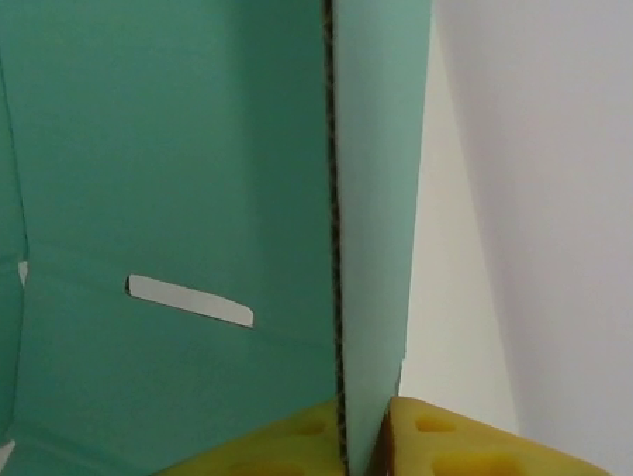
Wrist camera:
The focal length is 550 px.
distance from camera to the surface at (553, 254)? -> Approximately 444 mm
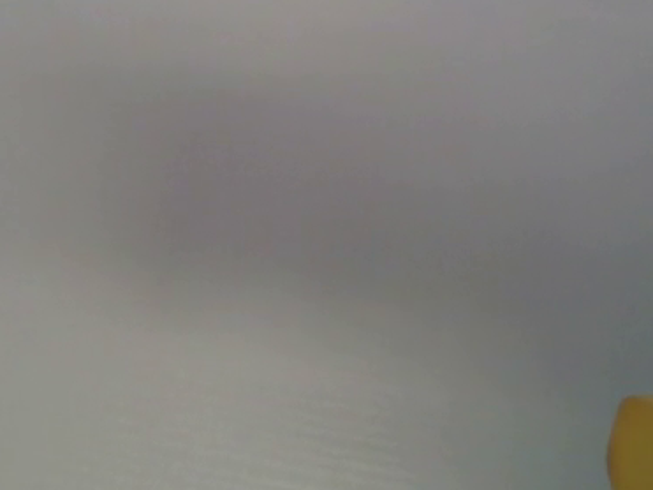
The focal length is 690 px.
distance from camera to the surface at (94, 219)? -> Approximately 234 mm
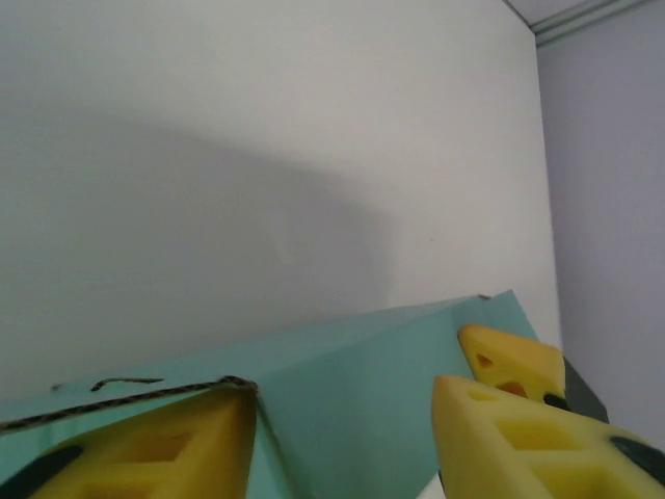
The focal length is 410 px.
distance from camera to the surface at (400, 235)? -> Approximately 361 mm
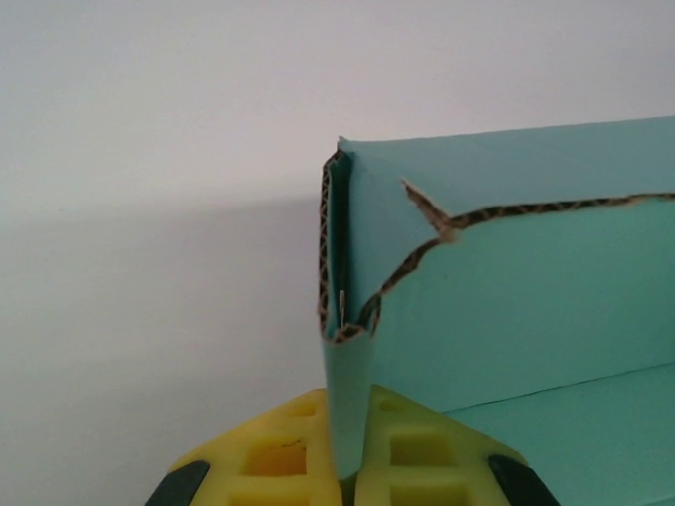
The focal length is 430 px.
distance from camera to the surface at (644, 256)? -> Approximately 135 mm
